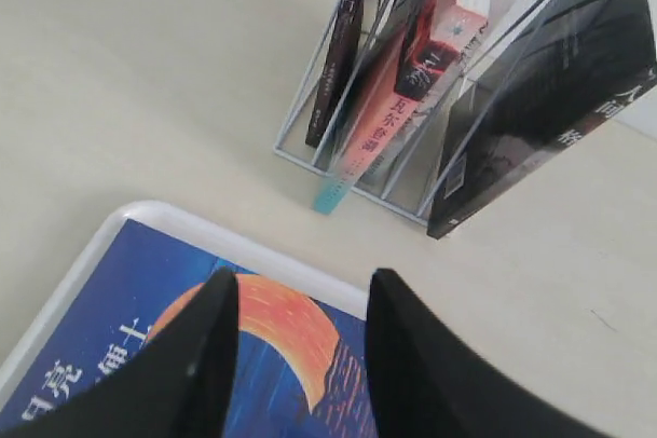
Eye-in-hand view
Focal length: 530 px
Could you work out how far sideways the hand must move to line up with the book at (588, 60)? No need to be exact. Right: 16 cm.
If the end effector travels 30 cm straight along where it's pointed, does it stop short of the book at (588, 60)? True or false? False.
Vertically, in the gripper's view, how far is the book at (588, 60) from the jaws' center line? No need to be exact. Up: 2 cm.
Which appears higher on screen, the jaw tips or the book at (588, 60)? The book at (588, 60).
